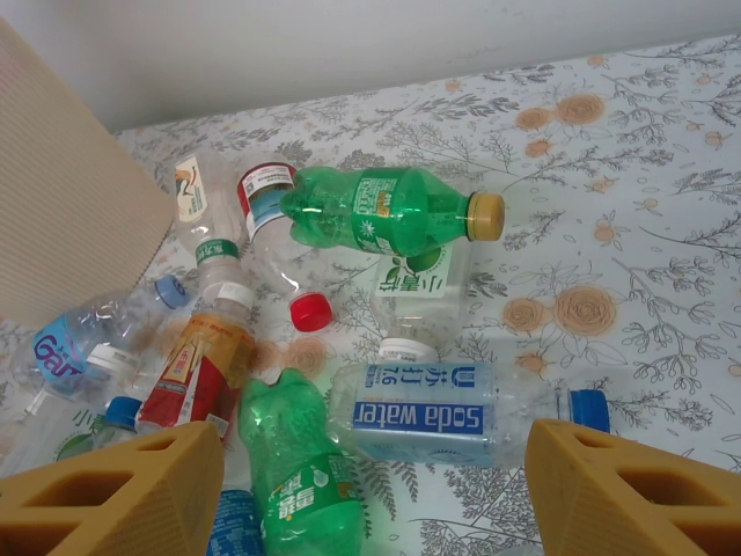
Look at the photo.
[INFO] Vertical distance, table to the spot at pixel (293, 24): 6.5cm
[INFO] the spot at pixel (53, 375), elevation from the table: 4.2cm
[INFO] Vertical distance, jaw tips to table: 22.1cm
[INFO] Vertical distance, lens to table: 31.3cm
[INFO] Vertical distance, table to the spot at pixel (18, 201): 14.5cm
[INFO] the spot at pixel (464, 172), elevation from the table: 0.0cm
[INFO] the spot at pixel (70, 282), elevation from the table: 6.2cm
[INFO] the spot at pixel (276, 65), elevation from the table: 2.1cm
